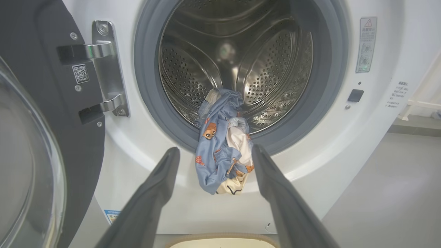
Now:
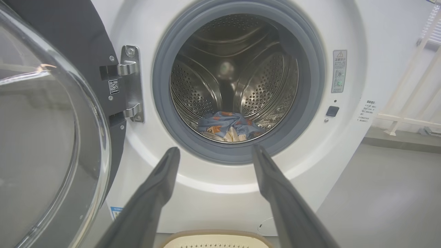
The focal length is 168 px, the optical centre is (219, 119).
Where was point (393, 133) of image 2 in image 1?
[406, 117]
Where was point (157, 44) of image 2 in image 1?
[135, 17]
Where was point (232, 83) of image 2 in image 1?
[233, 68]
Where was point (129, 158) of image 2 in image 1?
[116, 158]
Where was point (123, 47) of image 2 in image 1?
[93, 22]
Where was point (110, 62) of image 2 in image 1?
[71, 41]
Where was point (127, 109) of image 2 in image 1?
[105, 102]
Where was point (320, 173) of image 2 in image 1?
[337, 168]
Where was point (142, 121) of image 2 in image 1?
[126, 115]
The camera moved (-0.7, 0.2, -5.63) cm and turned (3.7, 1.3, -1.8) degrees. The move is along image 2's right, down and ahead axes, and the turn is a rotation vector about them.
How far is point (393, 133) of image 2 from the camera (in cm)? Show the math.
In image 1: (406, 117)
Lens distortion: too large to triangulate
Depth ≈ 136.1 cm
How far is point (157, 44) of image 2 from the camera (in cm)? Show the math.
In image 1: (135, 17)
Lens distortion: small
Corrected for the turn = (135, 17) rotated by (-3.7, -1.3, 1.8) degrees = (136, 28)
Parallax in x = 136 − 157 = -21 px
Pixels from centre = 136 − 219 = -83 px
Depth = (focal length × move right − pixels from centre × move ahead) ÷ parallax = (168 × (-0.7) − (-83) × (-5.63)) ÷ (-21) = (-117.6 − 467.29) ÷ (-21) = -584.89 ÷ (-21) = 27.9 cm
